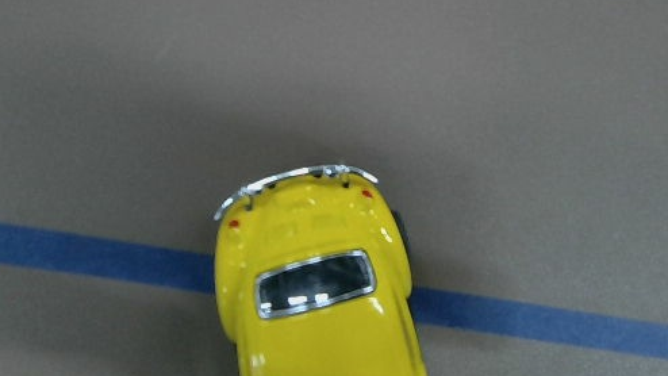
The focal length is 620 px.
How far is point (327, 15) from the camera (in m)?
0.171
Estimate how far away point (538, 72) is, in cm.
18.0
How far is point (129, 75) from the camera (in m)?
0.163
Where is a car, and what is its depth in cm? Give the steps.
Pixel: (313, 269)
Endpoints: (220, 318), (410, 290)
Size in the image = √((410 − 220)² + (318 − 290)²) = 192 px
Physical size ≈ 4.5 cm
Depth = focal length × physical size / size in the image = 620 × 4.5 / 192 = 14.5 cm
